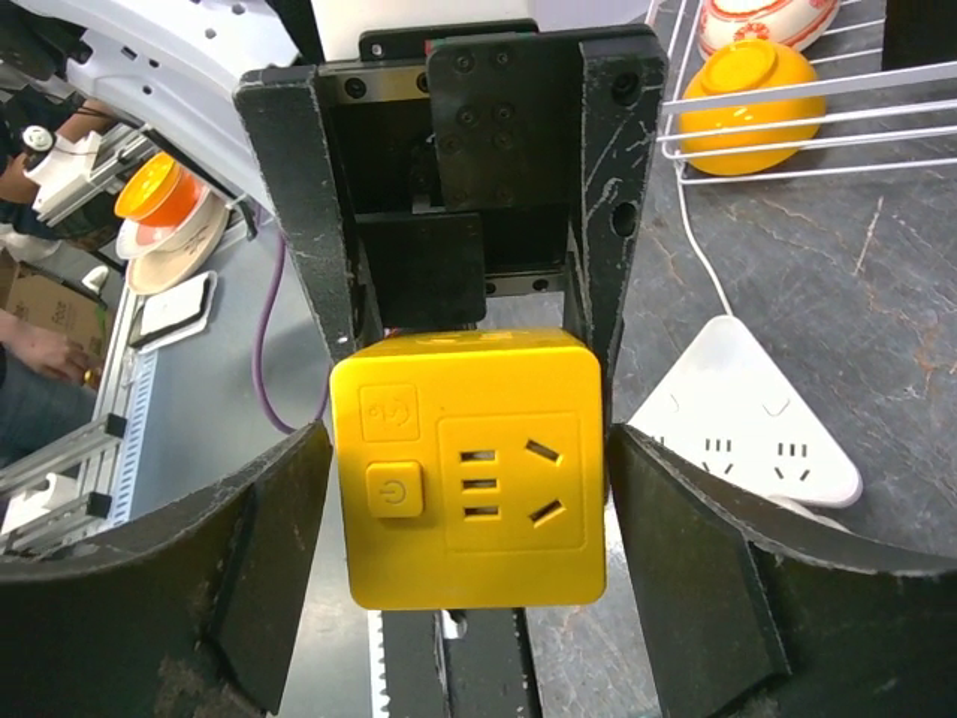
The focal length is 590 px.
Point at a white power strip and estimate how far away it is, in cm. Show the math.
Location: (725, 410)
Opposite edges: (674, 364), (849, 503)
Apparent size = √((849 - 674)² + (503 - 364)²) = 223 px
True size ≈ 12.9 cm
Depth = focal length × true size / apparent size = 590 × 12.9 / 223 = 34.1 cm
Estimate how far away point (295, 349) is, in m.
0.67
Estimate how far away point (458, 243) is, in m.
0.19
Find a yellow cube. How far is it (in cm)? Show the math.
Location: (470, 430)
Opposite edges: (340, 475), (602, 464)
Apparent size = √((602 - 340)² + (475 - 464)²) = 262 px
True size ≈ 5.7 cm
Depth = focal length × true size / apparent size = 590 × 5.7 / 262 = 12.8 cm
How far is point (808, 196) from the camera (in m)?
0.45
